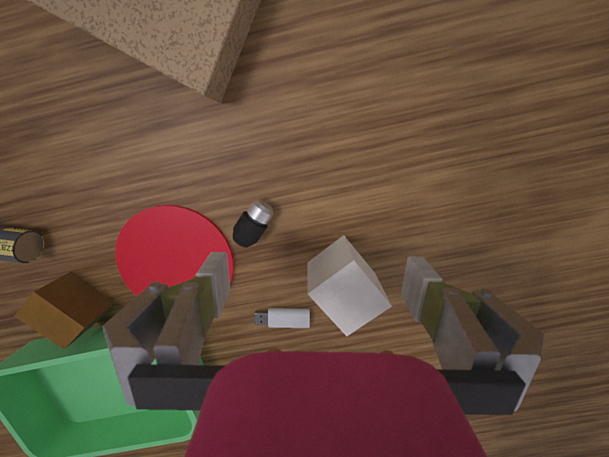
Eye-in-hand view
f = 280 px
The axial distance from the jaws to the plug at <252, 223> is 5.1 centimeters.
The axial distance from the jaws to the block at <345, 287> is 1.7 centimeters.
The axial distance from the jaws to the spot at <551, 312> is 6.2 centimeters.
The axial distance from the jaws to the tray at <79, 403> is 5.6 centimeters.
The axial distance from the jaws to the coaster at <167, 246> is 6.7 centimeters.
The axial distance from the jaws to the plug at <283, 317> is 5.6 centimeters.
